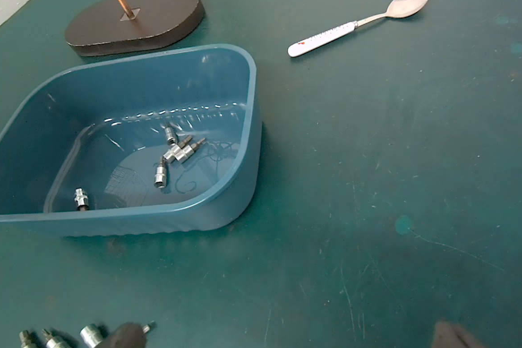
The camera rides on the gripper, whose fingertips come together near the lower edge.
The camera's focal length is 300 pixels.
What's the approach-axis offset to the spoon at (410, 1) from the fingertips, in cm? I'd say 36.6 cm.
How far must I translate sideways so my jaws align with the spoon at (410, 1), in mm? 156 mm to the right.
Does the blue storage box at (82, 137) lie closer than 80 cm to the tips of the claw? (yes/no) yes
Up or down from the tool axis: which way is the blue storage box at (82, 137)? It's down in the gripper's frame.
